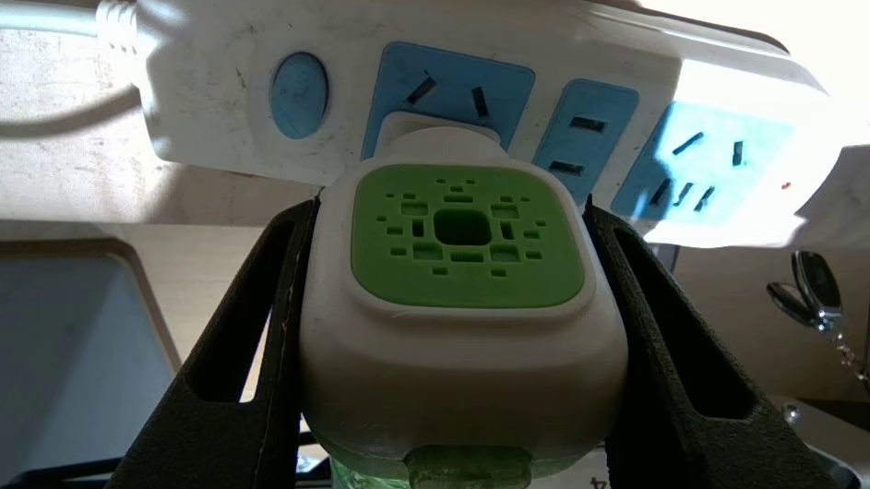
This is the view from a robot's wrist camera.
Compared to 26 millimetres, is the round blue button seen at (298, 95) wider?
no

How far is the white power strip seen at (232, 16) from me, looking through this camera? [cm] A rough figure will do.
approx. 13 centimetres

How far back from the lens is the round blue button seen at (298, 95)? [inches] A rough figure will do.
approx. 5 inches

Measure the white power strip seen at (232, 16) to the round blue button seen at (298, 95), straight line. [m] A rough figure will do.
approx. 0.02 metres

